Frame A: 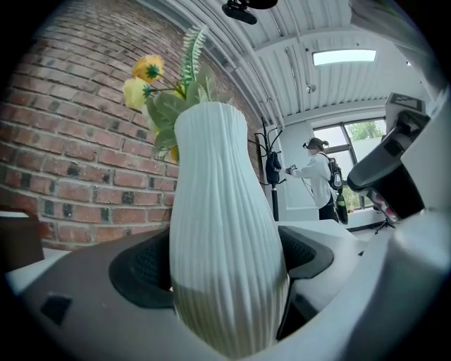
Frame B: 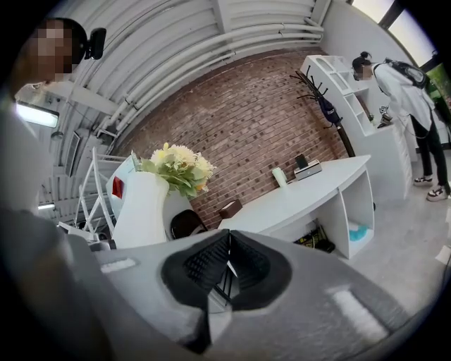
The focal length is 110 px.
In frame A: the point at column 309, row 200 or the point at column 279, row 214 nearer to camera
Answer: the point at column 279, row 214
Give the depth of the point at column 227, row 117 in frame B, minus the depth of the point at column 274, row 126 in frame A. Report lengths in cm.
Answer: -23 cm
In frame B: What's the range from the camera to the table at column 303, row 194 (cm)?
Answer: 63 cm
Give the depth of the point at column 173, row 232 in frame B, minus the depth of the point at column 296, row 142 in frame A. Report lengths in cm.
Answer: -163 cm
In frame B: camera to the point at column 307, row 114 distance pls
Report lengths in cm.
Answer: 102 cm
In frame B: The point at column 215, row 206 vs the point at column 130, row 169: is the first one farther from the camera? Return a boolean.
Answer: true
